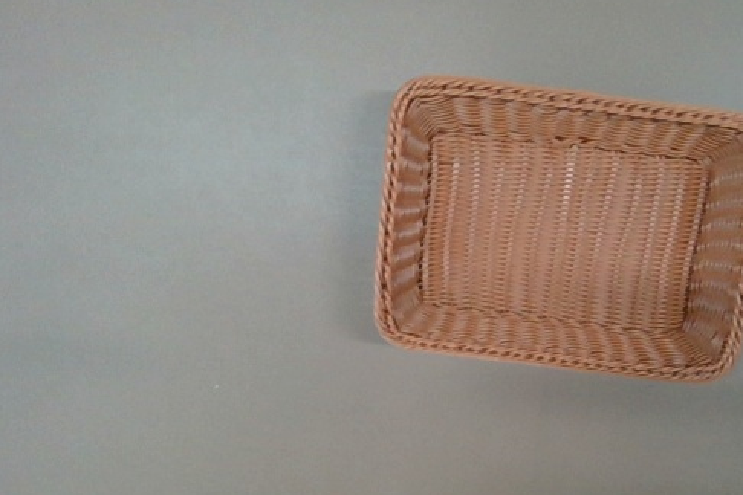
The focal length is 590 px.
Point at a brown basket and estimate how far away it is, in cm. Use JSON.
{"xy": [580, 229], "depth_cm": 59.8}
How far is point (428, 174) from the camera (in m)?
0.586
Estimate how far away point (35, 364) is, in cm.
63.7
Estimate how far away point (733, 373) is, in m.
0.624
